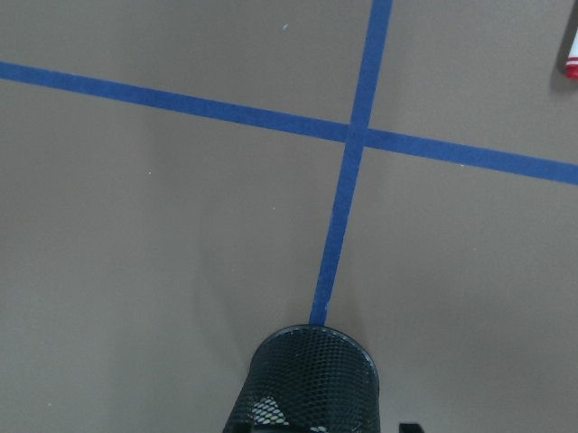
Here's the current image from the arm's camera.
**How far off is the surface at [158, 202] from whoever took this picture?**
25.7 centimetres

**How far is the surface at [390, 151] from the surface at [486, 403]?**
16.3 centimetres

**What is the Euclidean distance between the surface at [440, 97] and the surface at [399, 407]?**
18.7 centimetres

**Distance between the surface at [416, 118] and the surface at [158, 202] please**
15.8 centimetres

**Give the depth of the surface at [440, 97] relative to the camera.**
21.6 centimetres

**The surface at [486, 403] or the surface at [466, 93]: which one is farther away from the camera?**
the surface at [486, 403]

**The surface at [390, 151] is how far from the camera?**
22.6 centimetres

